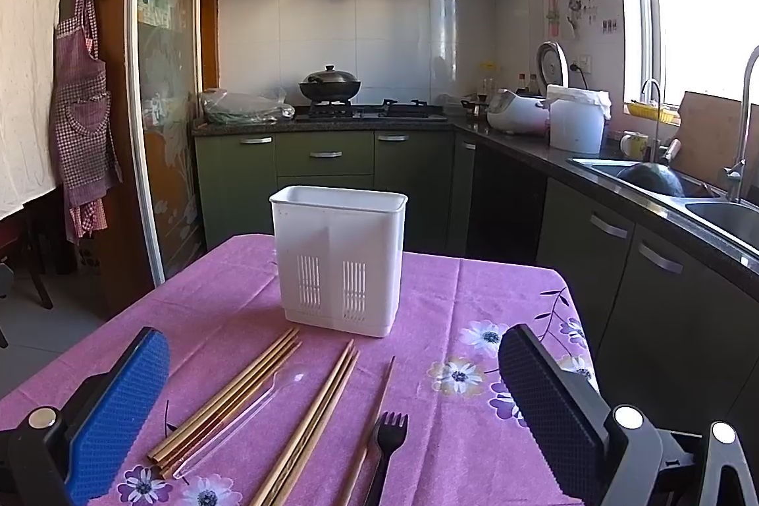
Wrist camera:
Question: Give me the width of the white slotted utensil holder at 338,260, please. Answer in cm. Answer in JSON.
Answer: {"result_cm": 14.1}

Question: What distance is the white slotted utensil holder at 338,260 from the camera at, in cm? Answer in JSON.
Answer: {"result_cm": 43.1}

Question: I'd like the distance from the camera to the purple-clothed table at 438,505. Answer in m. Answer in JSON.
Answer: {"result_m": 0.240}

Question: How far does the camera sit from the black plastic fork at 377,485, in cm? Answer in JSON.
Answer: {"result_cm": 26.4}

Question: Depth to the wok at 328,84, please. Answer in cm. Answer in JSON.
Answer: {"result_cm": 192.9}

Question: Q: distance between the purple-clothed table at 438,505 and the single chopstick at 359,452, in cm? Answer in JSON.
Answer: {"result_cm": 8.1}

